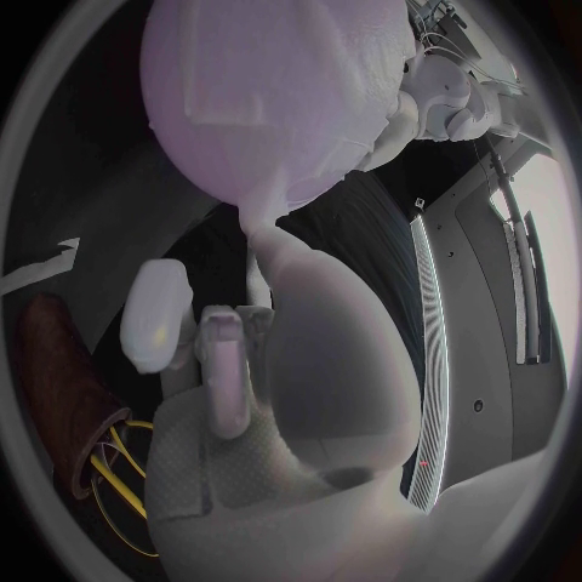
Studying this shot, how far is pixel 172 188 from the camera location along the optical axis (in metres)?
0.15

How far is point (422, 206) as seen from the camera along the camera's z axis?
198.3 cm
